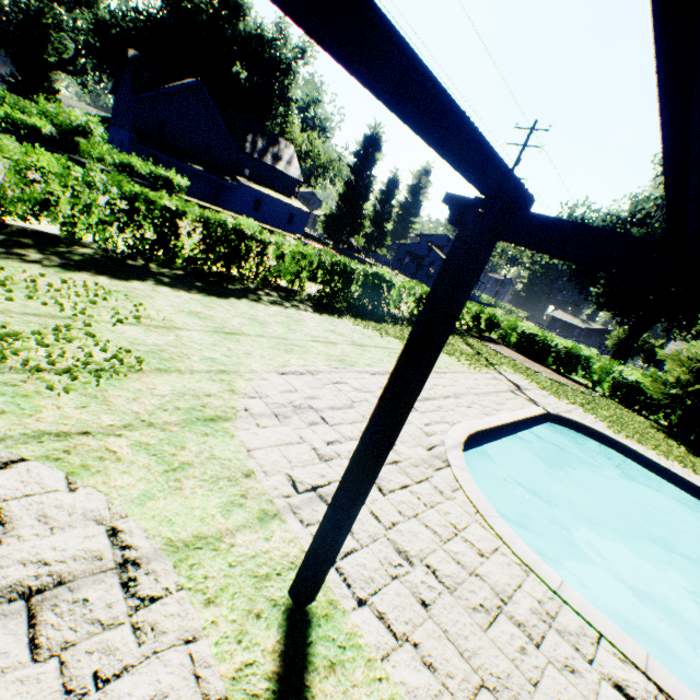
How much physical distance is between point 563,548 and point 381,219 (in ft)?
194

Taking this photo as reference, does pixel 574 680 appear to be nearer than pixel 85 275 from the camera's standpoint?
Yes

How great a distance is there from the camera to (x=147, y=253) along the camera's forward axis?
856 centimetres

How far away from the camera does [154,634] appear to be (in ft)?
7.03

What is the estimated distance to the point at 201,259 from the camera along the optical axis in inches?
376

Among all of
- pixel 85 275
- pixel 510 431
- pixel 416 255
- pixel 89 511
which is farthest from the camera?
pixel 416 255

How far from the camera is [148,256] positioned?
888 centimetres

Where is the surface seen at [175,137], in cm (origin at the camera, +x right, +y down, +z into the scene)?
(-1886, -2300, 3784)

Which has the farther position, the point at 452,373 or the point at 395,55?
the point at 452,373

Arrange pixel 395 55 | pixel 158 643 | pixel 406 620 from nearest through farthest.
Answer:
pixel 395 55, pixel 158 643, pixel 406 620

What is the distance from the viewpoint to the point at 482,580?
3.59 metres

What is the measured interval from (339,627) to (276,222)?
46634 mm

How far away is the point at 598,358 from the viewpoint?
20734mm

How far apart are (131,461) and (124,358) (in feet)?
6.70

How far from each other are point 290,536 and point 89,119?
26.6 m

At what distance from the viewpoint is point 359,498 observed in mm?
2342

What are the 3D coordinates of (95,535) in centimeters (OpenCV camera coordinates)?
(-184, 134, 254)

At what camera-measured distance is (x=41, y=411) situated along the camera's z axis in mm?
3375

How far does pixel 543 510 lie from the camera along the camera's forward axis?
454 inches

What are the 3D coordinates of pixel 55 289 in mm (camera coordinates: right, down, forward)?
(-4826, -994, 5730)

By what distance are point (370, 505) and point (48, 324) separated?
16.1 feet

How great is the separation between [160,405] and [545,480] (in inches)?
510

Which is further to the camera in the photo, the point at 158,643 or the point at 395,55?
the point at 158,643
